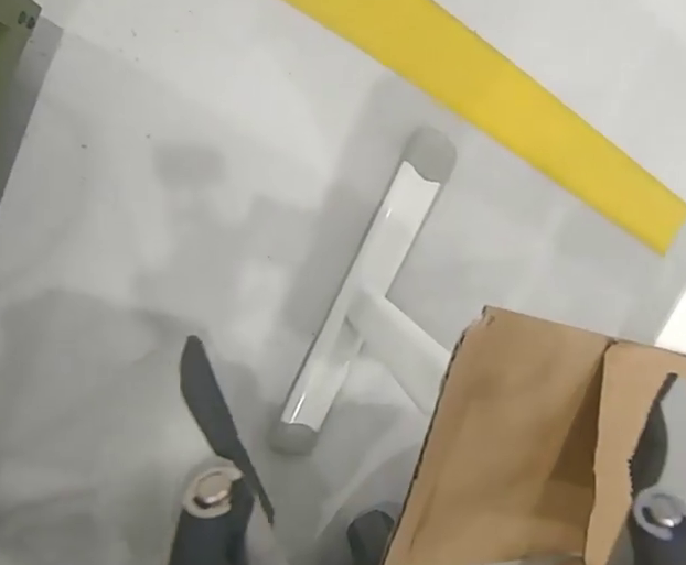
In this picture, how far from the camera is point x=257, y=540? 98 mm
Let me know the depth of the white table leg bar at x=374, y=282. 755 mm
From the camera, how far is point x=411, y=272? 781 mm
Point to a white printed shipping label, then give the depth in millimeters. not in the image
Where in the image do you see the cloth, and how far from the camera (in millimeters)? not in view
